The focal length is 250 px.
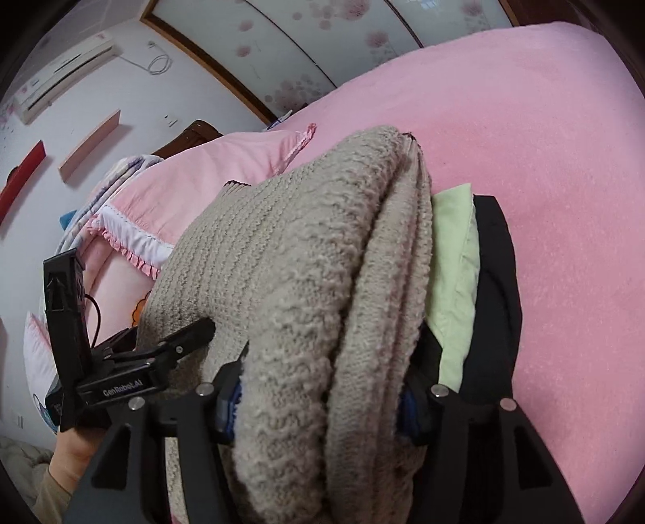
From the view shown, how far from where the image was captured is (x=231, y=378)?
0.081 m

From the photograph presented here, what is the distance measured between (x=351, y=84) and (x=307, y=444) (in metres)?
1.064

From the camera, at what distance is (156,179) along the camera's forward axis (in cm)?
43.6

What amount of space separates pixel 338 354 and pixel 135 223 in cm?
49.7

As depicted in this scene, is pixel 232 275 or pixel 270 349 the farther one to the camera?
pixel 232 275

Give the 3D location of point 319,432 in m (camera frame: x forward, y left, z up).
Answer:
(0.061, 0.001, -0.044)

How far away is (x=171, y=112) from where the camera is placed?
1.136 m

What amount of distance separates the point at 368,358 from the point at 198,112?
191.8cm

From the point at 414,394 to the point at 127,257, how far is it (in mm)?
546

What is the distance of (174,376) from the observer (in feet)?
0.442

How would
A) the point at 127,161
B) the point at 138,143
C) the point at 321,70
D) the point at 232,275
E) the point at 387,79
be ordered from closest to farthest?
the point at 232,275 → the point at 127,161 → the point at 387,79 → the point at 138,143 → the point at 321,70

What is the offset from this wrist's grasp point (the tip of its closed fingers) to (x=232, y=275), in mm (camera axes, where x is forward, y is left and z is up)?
(10, 55, 38)

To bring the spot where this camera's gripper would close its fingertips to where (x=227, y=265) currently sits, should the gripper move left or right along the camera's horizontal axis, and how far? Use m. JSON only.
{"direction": "left", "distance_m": 0.059}

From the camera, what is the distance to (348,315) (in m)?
0.075

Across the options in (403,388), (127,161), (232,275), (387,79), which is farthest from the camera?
(387,79)

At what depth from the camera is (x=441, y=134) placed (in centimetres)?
22.8

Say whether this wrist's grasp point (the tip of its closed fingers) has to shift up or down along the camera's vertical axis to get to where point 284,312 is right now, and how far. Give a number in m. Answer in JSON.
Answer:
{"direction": "up", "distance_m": 0.027}

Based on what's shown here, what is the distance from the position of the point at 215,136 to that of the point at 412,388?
1.634 metres

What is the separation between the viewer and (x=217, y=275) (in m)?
0.143

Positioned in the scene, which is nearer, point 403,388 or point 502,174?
point 403,388

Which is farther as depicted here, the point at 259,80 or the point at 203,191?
the point at 259,80

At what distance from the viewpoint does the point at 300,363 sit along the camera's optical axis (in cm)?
6.5

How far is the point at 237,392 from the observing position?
0.075 meters

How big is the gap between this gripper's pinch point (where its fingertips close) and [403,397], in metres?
0.060

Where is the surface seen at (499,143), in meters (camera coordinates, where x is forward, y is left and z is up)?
(0.162, -0.166, 0.126)

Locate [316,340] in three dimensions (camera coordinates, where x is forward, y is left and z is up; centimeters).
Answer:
(6.8, 0.2, -1.7)

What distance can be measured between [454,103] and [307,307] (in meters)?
0.361
